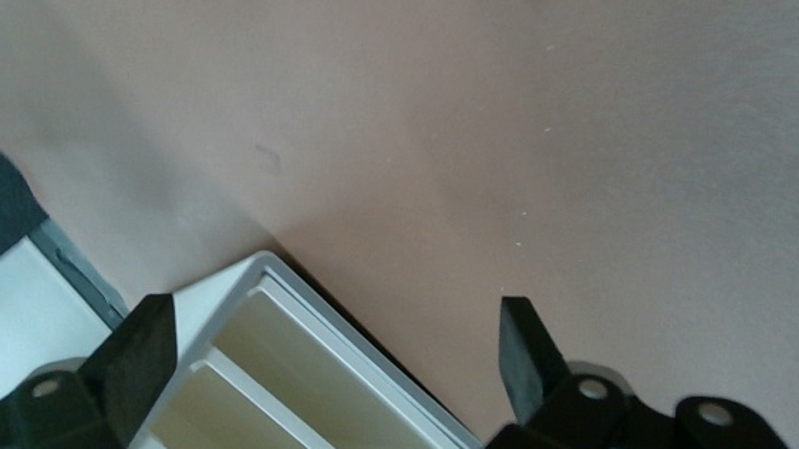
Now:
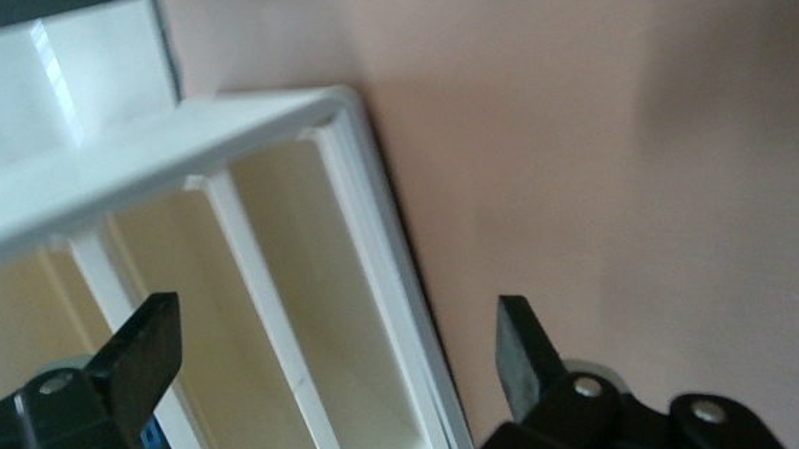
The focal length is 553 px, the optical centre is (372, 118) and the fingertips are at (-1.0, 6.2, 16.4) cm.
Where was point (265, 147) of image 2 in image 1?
[231, 315]
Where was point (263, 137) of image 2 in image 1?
[227, 309]
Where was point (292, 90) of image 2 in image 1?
[226, 267]
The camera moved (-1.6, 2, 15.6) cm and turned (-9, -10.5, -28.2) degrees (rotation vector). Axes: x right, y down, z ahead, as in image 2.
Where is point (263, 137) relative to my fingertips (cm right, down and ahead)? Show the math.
Match in image 1: (227, 309)
Lens distortion: small, but the parallax is too slight for a reliable depth
Depth by eye: about 29.1 cm
Right of the camera = (x - centre x) * depth / focal length = (263 - 372) * 29.1 / 553 = -5.7 cm
Down from the camera = (y - centre y) * depth / focal length = (137 - 118) * 29.1 / 553 = 1.0 cm
From the fingertips = (right, down, depth) - fingertips = (-5.7, 1.0, 29.1) - (-1.0, 6.2, 16.4) = (-4.7, -5.2, 12.7) cm
Between the fingers? no
